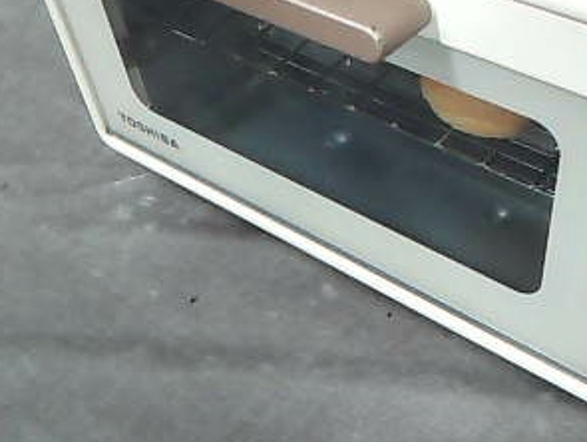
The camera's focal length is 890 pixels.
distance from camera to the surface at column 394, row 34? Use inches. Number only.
10.7
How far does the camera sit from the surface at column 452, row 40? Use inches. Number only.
11.2
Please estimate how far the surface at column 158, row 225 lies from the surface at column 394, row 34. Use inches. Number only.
9.8
